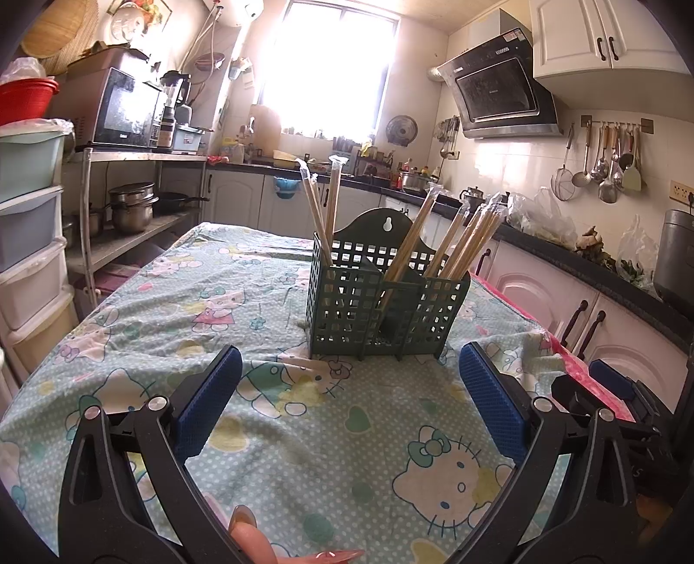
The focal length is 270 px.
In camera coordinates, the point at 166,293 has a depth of 0.3 m.
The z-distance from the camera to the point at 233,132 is 1.9 m.
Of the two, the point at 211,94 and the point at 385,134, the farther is the point at 385,134.
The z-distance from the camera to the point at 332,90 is 2.0 m.
